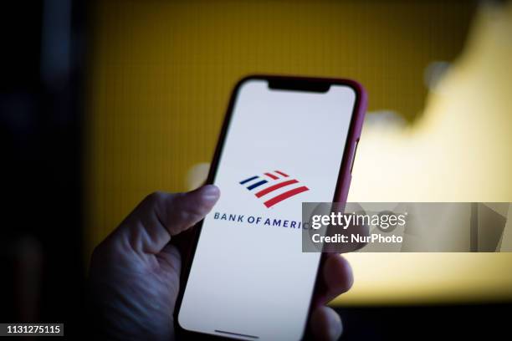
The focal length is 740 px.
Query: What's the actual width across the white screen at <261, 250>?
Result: about 0.057 m
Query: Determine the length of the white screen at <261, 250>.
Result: about 0.128 m
